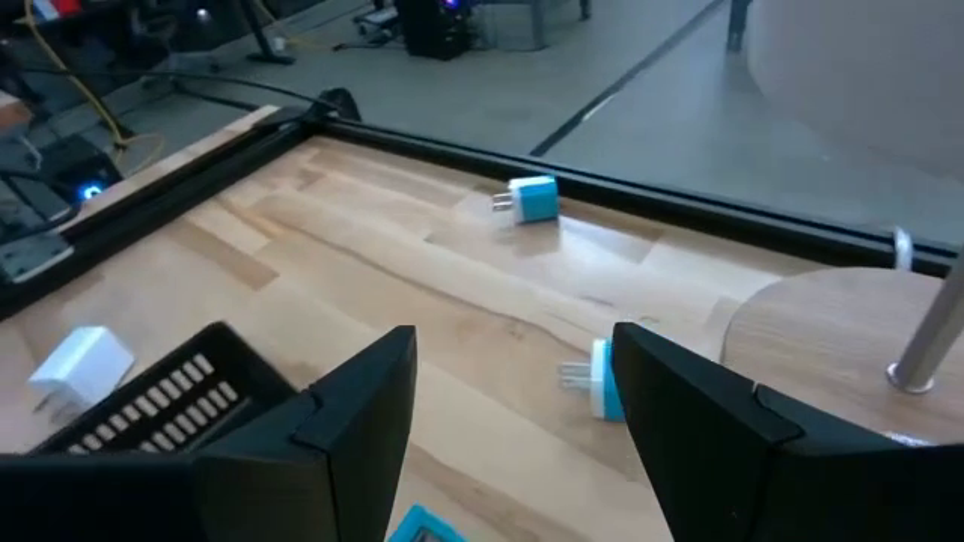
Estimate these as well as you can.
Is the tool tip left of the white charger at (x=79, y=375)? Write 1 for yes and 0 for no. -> 0
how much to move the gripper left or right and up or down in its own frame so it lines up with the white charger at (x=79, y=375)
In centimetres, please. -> It's 26.9 centimetres left and 11.9 centimetres down in the gripper's frame.
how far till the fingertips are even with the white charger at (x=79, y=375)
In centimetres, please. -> Estimated 17.2 centimetres.
